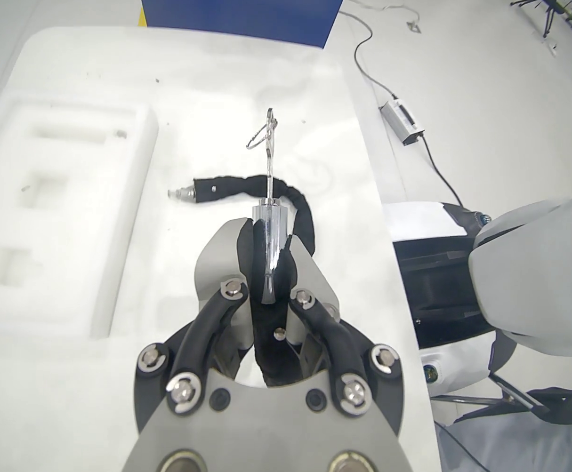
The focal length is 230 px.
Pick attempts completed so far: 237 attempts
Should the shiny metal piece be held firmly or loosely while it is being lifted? Firmly
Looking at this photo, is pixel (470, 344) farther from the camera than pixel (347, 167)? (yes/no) yes
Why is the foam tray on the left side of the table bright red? The foam tray is white, not red.
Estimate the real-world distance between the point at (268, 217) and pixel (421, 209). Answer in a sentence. A straight line from the point at (268, 217) to pixel (421, 209) would be 82.5 centimetres long.
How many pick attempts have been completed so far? So far, 237 pick attempts have been completed.
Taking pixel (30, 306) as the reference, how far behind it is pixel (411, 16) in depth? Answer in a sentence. With pixel (30, 306) set to zero depth, pixel (411, 16) sits at 177.5 centimetres.
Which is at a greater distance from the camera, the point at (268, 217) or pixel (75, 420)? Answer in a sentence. In this photo, of the point at (268, 217) and pixel (75, 420), the more distant one is pixel (75, 420).
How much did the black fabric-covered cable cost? Can't tell from the photo.
